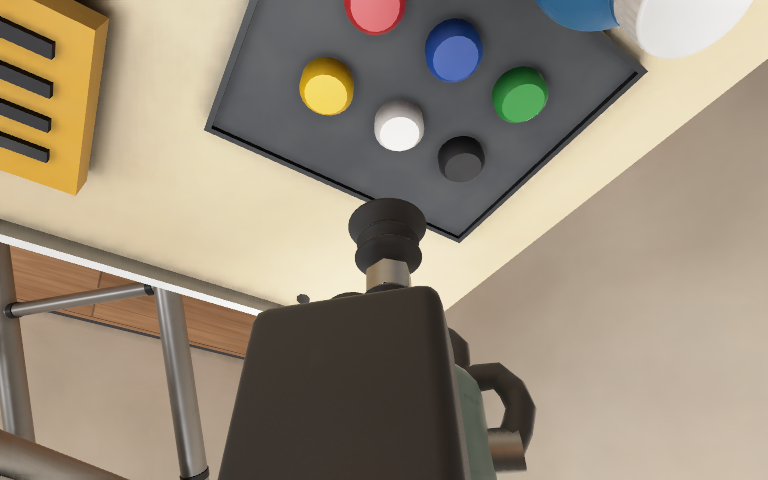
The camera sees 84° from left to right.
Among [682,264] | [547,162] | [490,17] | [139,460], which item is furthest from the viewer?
[139,460]

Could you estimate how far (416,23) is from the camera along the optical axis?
25.0cm

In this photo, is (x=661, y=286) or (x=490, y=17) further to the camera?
(x=661, y=286)

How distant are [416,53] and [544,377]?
3.568 ft

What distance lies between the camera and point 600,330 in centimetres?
105.1

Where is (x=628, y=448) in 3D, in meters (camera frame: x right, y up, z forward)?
(0.517, -0.441, 0.898)

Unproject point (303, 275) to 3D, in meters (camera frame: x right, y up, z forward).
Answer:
(-0.083, -0.037, 0.439)

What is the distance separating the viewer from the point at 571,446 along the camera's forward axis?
3.311 ft

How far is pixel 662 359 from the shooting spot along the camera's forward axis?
0.90 m

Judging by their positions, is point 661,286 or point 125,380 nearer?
point 661,286

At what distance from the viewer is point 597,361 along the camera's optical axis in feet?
3.37

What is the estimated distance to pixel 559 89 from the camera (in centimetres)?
28.1

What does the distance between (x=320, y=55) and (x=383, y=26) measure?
4.8 centimetres

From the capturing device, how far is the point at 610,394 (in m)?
0.97

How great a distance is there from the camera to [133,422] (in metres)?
1.86

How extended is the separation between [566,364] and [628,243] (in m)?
0.35

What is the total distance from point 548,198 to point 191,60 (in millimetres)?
292

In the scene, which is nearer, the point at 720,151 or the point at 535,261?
the point at 720,151

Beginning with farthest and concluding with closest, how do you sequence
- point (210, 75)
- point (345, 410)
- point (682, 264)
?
point (682, 264) > point (210, 75) > point (345, 410)

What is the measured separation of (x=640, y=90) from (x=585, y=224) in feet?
3.27

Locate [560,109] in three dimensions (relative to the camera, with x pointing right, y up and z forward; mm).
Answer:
(121, 90, 292)

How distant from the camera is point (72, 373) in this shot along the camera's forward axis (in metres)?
1.84

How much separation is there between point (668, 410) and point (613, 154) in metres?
0.78
